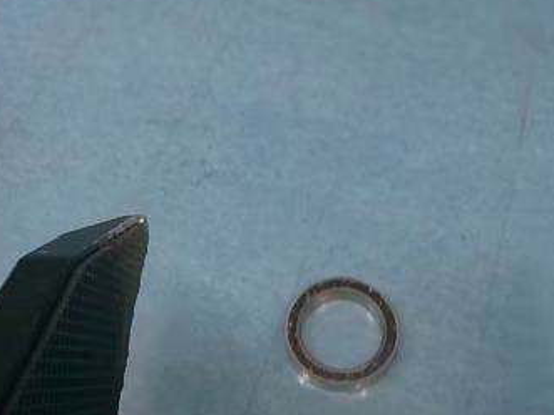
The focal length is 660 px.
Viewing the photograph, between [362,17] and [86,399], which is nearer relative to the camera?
[86,399]

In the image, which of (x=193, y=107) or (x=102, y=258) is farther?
(x=193, y=107)

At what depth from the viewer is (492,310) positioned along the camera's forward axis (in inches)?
5.65

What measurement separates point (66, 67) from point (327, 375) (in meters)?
0.115

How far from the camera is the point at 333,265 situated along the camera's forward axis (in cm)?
15.1

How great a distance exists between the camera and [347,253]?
0.153 metres

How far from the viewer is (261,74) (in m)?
0.187

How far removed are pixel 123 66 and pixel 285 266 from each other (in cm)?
8.1

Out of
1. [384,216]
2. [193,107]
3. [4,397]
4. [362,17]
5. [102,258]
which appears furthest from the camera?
[362,17]

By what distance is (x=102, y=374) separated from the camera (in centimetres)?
8.4

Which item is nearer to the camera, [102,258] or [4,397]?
[4,397]

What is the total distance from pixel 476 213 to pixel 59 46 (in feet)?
0.416

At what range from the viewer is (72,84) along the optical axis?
7.24 inches

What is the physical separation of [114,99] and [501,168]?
10.4cm

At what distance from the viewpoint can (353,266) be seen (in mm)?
150

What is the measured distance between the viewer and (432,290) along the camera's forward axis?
0.482 feet

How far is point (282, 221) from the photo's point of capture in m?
0.158

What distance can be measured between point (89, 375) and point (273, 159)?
3.83 inches

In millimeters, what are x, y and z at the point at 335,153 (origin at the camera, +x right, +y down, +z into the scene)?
(15, -14, 170)

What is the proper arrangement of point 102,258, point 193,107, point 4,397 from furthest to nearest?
point 193,107, point 102,258, point 4,397

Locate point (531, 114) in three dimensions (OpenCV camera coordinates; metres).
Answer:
(0.070, -0.025, 0.179)

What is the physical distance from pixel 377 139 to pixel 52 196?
82 millimetres

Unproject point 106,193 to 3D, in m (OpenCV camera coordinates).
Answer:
(-0.041, -0.004, 0.162)
